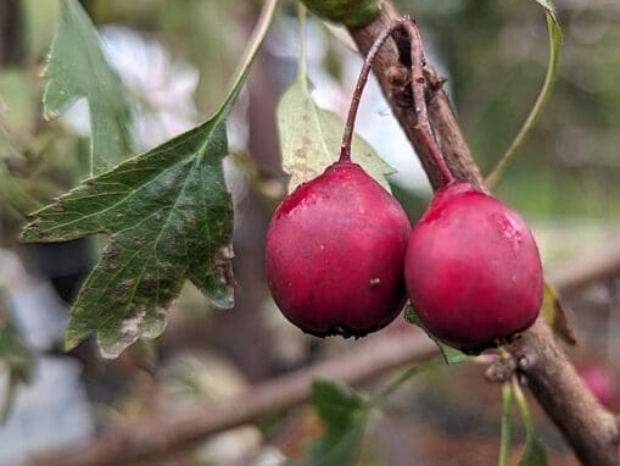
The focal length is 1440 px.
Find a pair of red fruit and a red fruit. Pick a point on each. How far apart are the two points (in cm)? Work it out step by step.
Pair of red fruit: at (392, 262), depth ~ 14.2 cm
Red fruit: at (338, 254), depth ~ 14.0 cm
Offset in the image plane ~ 0.5 cm
Depth offset = 14.2 - 14.0 = 0.2 cm
Total distance = sqrt(offset in the image plane**2 + depth offset**2) = sqrt(0.5**2 + 0.2**2) = 0.5 cm
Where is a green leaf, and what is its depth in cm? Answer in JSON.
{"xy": [154, 227], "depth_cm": 16.0}
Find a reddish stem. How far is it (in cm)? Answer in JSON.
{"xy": [415, 94], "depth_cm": 14.6}
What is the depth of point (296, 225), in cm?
14.3
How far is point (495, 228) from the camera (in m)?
0.138
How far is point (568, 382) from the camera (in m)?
0.168
